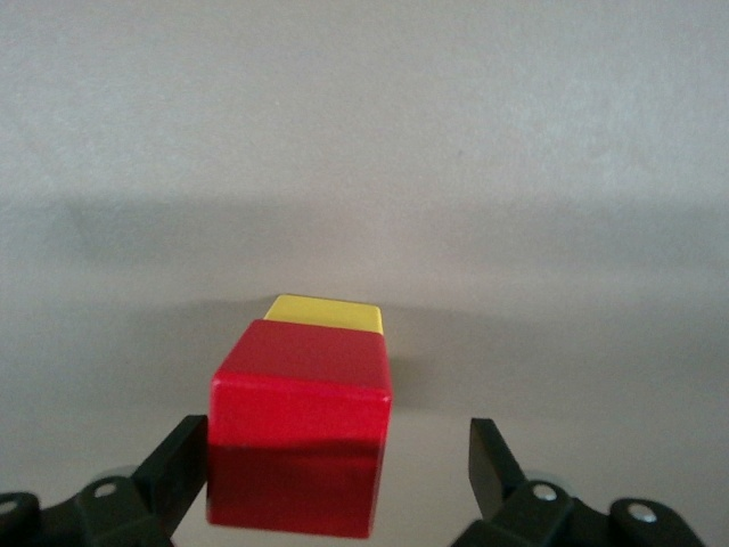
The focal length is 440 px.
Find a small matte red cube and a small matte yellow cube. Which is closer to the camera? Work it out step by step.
Small matte red cube: pixel (301, 440), depth ≈ 13.0 cm
Small matte yellow cube: pixel (326, 312), depth ≈ 19.7 cm
Comparison: 13.0 < 19.7
Closer to the camera: small matte red cube
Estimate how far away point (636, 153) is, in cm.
20.3
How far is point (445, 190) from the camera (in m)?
0.208
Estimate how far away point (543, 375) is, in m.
0.228
